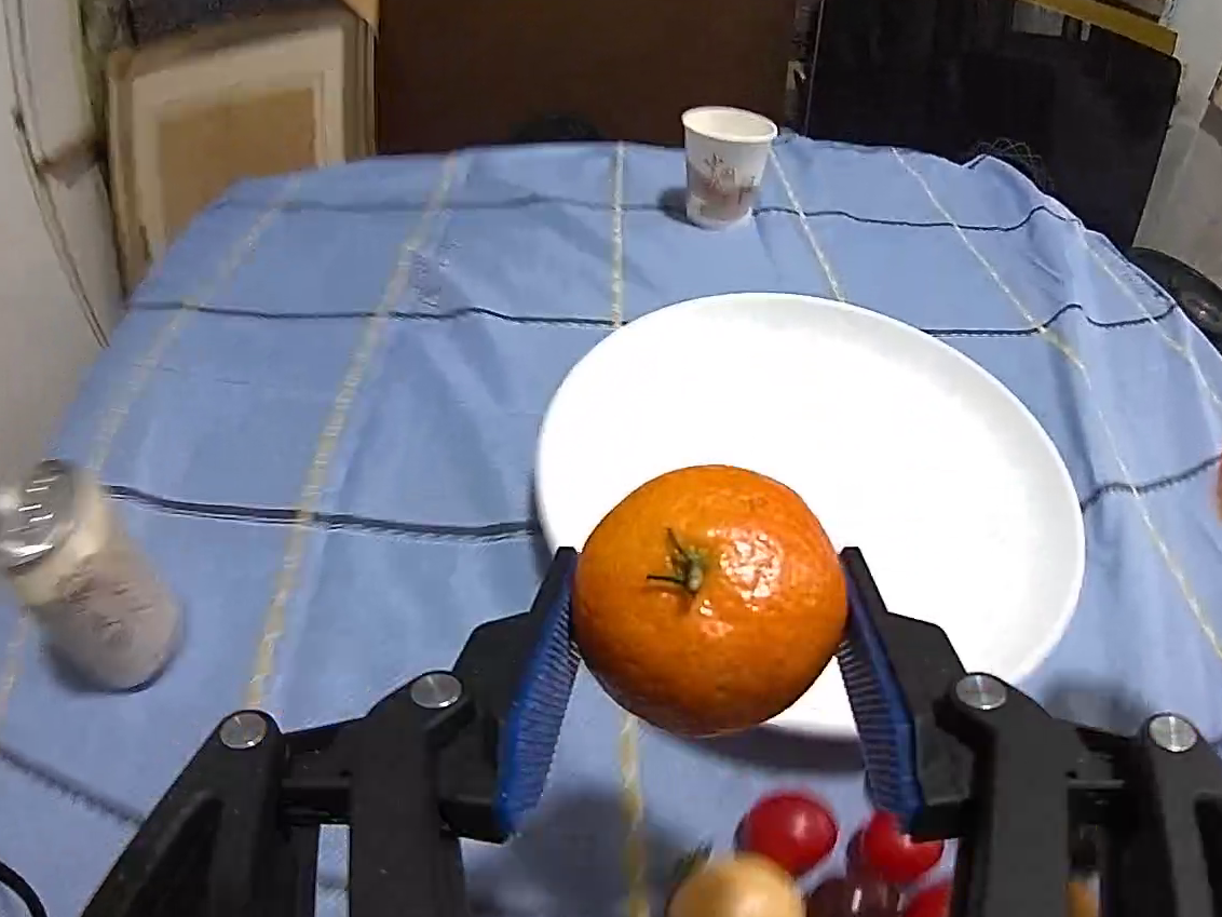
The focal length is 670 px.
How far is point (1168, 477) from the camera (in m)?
0.360
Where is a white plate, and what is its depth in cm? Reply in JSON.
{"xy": [917, 457], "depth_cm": 34.5}
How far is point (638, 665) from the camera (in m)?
0.090
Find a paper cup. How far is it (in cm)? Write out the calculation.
Pixel: (724, 140)
Opposite edges: (686, 168), (765, 164)
Size in the image = sqrt((765 - 686)^2 + (168 - 164)^2) = 79 px
True size: about 6.0 cm
Depth = focal length * true size / size in the image = 670 * 6.0 / 79 = 50.9 cm
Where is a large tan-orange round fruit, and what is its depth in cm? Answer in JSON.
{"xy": [706, 589], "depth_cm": 9.1}
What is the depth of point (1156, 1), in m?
1.196
